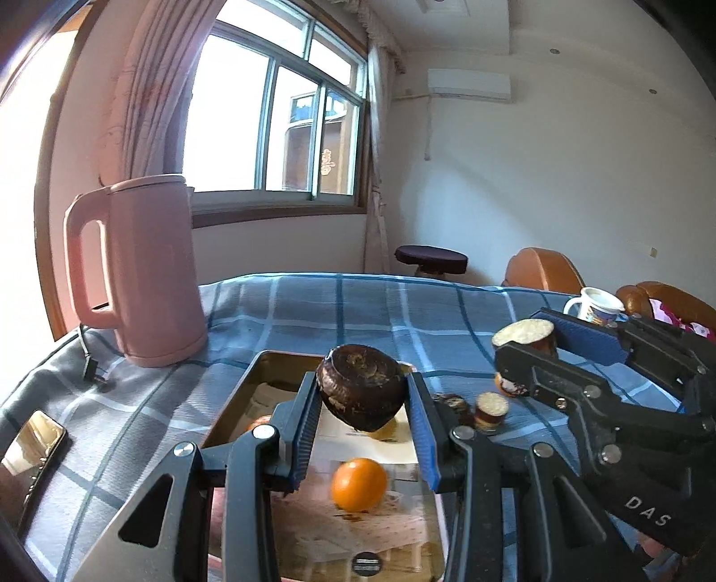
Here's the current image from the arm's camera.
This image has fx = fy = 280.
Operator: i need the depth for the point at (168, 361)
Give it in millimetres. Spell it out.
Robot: two hundred seventy-five millimetres
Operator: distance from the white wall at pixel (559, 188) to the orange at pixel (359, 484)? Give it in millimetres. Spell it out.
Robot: two thousand seven hundred twenty-nine millimetres
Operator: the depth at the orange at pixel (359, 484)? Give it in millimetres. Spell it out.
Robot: one hundred forty-five millimetres
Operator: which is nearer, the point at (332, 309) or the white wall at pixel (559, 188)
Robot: the point at (332, 309)
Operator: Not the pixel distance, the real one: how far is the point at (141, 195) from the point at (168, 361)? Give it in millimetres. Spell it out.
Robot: one hundred ninety-eight millimetres
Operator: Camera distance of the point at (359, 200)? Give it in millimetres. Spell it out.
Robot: two thousand three hundred nine millimetres
